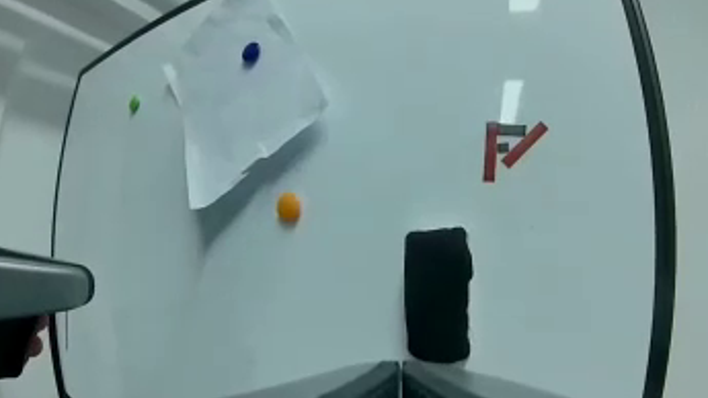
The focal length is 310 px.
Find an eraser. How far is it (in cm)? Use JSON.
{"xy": [440, 290], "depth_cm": 25.2}
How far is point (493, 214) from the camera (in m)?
0.274
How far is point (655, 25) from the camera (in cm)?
86.2
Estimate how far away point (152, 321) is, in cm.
39.2
